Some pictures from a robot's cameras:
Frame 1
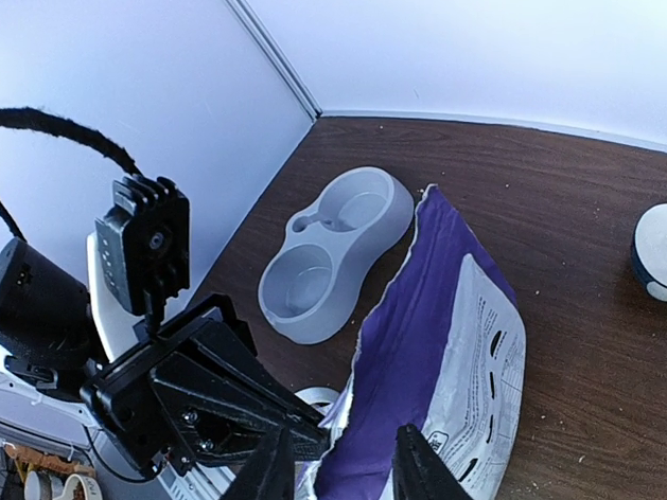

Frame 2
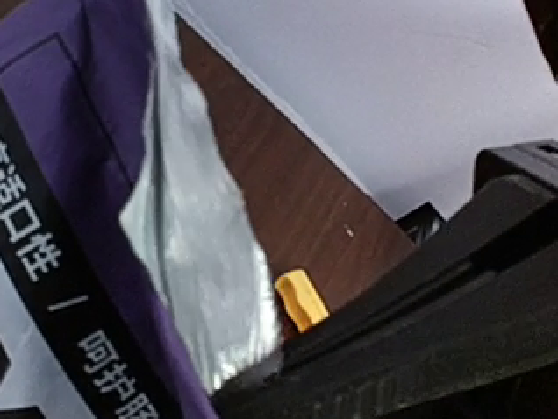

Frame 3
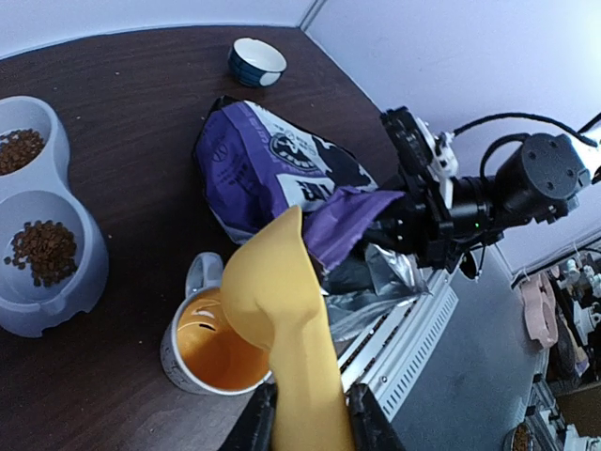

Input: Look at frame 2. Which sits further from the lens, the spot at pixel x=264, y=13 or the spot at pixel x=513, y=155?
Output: The spot at pixel x=264, y=13
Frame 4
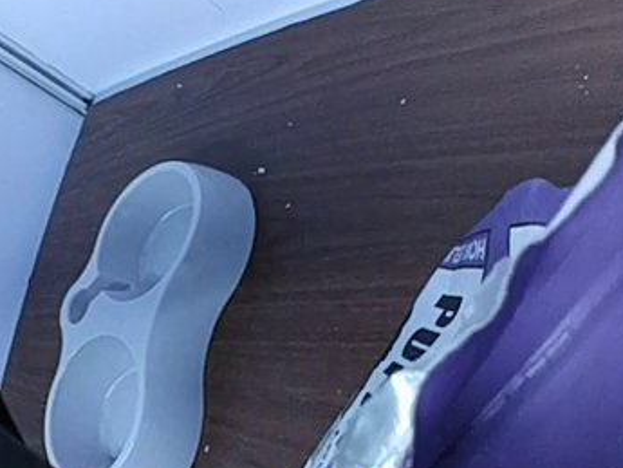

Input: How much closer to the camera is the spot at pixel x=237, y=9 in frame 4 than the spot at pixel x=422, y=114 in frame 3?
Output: 6.4 inches
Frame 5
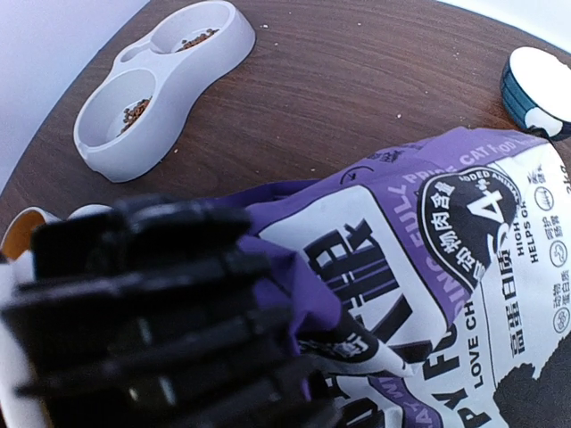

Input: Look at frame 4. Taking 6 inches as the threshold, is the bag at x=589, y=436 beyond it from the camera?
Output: No
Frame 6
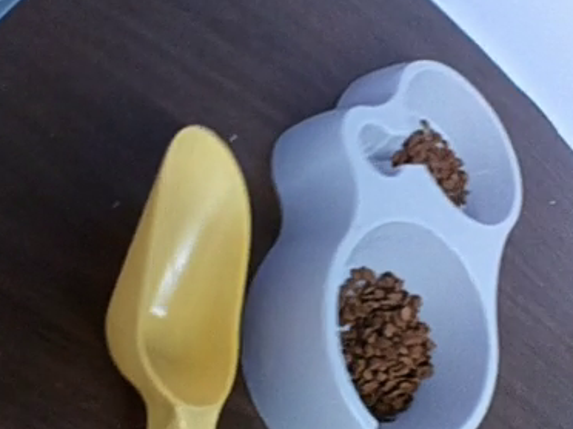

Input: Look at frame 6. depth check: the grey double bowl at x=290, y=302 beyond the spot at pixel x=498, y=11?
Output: No
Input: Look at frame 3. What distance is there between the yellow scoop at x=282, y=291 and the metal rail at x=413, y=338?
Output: 17.1 inches
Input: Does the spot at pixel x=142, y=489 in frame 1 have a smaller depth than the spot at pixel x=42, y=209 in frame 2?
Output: No
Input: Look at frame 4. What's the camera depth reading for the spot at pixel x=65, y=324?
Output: 20.6 inches
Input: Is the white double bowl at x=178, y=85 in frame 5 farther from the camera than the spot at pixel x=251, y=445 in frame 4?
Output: No
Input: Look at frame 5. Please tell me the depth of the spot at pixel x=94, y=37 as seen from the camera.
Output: 18.9 inches
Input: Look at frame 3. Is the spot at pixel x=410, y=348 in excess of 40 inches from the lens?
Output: No
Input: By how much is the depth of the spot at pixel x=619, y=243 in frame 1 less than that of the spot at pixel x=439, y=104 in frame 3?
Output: 15.6 inches
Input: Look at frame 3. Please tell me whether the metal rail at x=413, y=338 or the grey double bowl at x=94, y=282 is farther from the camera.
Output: The metal rail
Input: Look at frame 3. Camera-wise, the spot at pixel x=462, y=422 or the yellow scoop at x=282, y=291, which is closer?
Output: The yellow scoop at x=282, y=291
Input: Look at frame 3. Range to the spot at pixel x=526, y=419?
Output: 21.9 inches
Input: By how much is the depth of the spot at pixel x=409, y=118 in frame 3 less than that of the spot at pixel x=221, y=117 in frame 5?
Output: 4.5 inches
